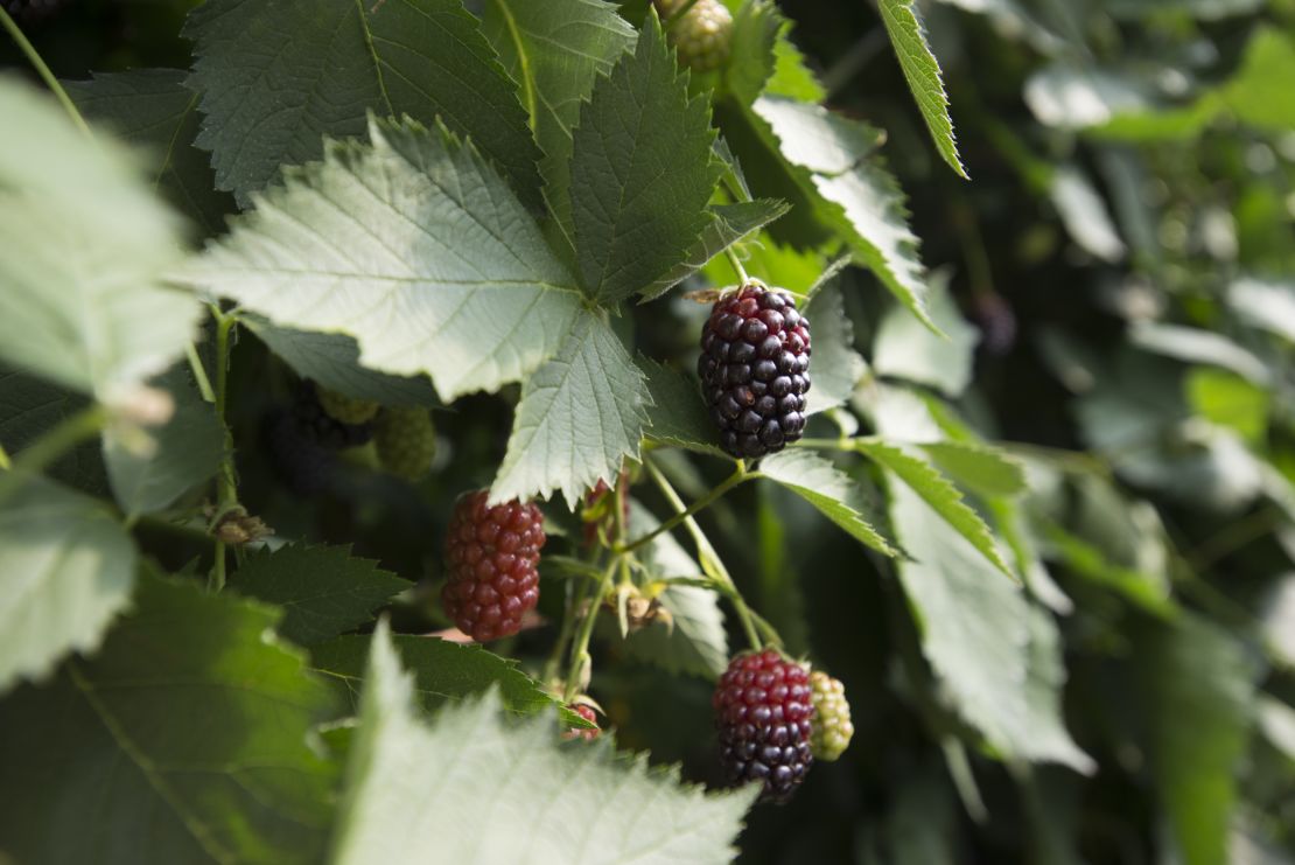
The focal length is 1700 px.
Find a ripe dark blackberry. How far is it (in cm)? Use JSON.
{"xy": [755, 370], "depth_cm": 25.8}
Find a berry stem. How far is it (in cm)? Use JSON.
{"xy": [713, 557], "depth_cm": 29.3}
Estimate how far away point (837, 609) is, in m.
0.369
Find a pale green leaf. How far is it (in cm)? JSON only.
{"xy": [404, 262], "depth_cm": 23.1}
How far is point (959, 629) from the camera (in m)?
0.346
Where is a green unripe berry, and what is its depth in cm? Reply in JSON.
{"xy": [828, 718], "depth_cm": 29.2}
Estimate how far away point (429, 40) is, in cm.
26.0
